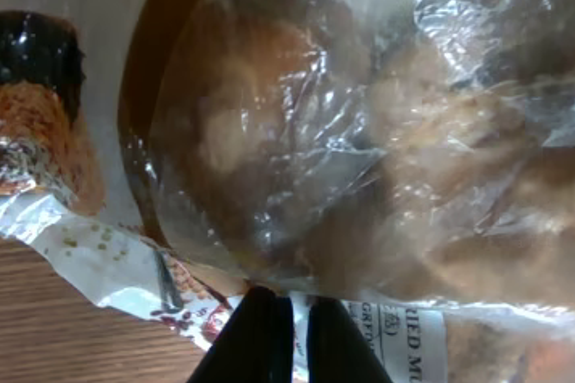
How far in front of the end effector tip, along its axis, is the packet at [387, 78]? Looks like 12 mm.
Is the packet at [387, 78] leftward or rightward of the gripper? Right!
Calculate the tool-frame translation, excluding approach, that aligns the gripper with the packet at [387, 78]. The gripper should go 16 mm to the right and 41 mm up.
